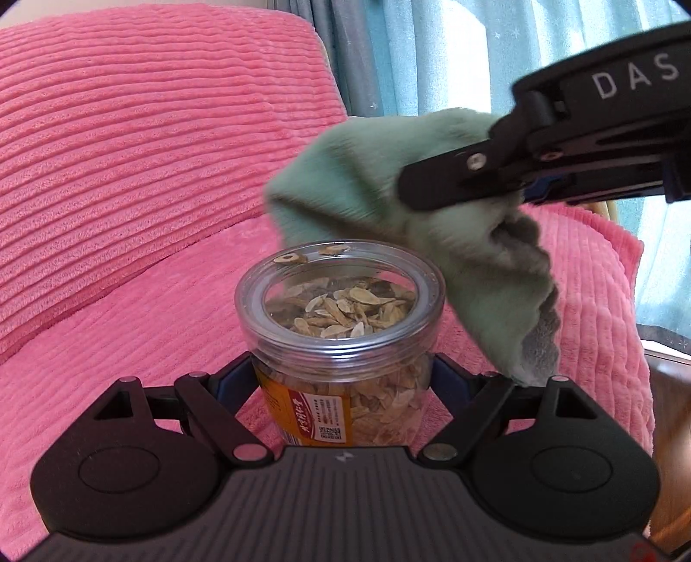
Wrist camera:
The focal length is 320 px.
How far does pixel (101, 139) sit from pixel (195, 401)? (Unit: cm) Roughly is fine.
approx 41 cm

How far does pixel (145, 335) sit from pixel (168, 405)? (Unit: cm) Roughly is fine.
approx 21 cm

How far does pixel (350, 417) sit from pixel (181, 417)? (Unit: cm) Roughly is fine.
approx 6 cm

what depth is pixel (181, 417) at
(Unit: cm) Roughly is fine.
That's 9 cm.

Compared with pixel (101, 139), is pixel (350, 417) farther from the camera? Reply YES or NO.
NO

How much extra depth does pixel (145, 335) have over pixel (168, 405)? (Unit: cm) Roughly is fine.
Approximately 17 cm.

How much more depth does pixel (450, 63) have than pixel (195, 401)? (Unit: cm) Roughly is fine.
Roughly 53 cm farther from the camera.

